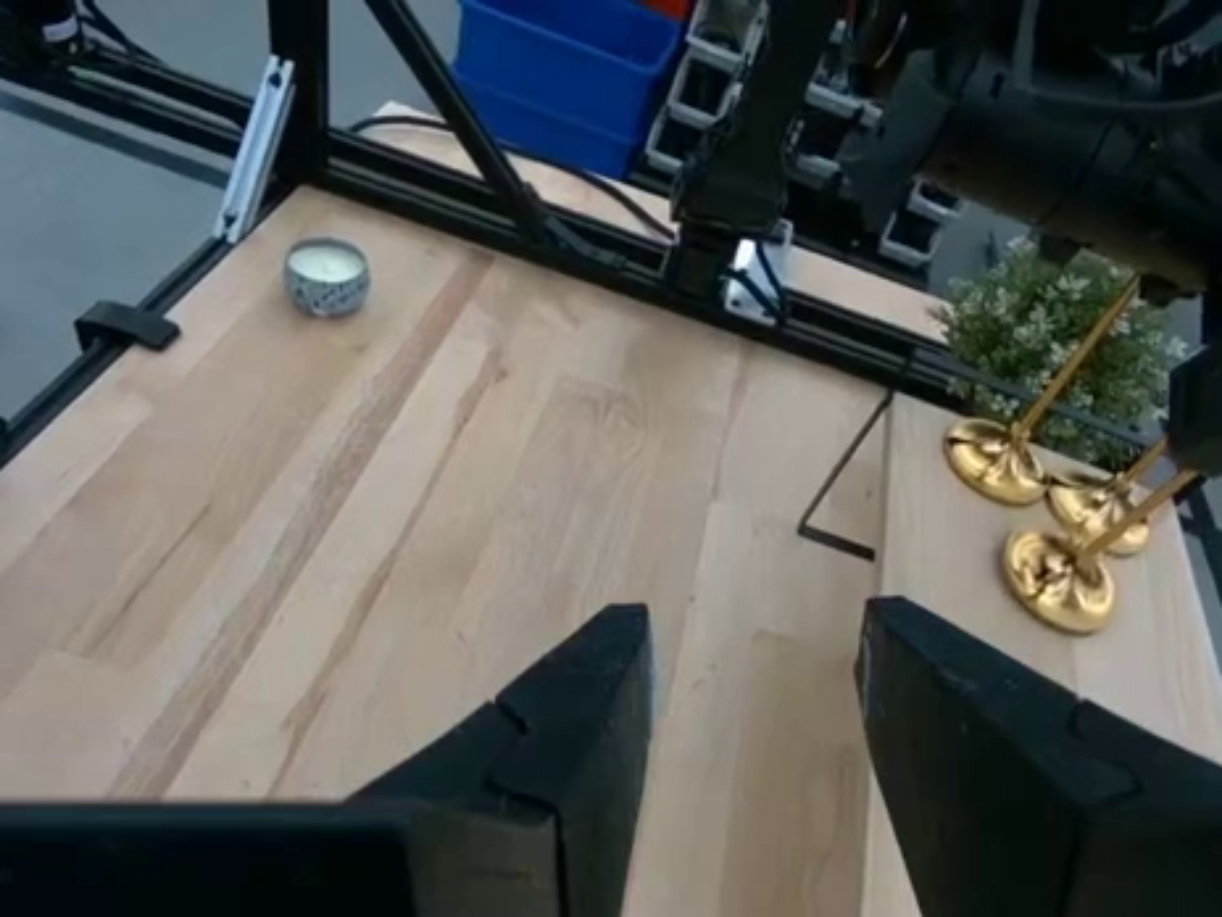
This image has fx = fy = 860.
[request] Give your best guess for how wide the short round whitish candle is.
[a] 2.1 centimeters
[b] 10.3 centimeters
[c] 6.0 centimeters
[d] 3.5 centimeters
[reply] c
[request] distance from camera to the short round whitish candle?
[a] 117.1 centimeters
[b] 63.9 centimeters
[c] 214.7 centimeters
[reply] b
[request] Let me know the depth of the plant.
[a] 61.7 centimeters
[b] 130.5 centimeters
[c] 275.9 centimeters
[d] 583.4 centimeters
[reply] a
